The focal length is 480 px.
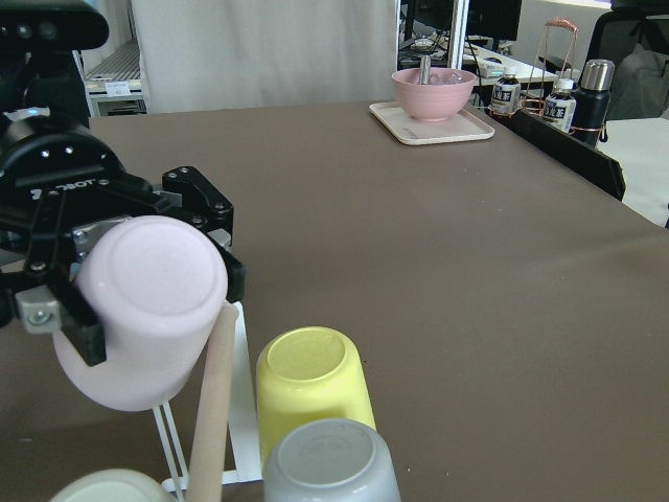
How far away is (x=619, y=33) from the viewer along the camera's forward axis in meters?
2.15

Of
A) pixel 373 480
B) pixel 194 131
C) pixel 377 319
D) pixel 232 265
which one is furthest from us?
pixel 194 131

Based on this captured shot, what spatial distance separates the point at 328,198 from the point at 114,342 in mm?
624

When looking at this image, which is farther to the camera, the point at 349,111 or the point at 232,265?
the point at 349,111

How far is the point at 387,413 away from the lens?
0.43 metres

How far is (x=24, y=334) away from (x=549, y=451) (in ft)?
1.76

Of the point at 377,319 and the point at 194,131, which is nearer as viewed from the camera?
the point at 377,319

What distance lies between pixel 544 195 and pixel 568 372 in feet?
1.37

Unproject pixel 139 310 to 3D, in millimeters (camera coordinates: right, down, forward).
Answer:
(-80, 25, 197)

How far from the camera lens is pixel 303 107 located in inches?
51.08

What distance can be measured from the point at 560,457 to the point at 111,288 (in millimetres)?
367

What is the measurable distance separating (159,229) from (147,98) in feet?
5.64

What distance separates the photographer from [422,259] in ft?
2.11

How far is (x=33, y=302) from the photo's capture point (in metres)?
0.19

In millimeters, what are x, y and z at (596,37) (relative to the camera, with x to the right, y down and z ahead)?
(1192, -972, 2204)

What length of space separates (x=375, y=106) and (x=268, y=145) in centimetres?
36.7

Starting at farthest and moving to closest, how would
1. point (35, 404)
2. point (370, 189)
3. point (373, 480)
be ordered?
point (370, 189) > point (35, 404) > point (373, 480)

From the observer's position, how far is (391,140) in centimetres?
105.3

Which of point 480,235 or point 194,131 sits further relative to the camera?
point 194,131

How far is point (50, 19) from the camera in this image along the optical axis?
0.26 metres

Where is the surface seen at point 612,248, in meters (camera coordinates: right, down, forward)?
(0.377, -0.002, 0.658)

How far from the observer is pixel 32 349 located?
1.658 ft

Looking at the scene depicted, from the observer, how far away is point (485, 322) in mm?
533
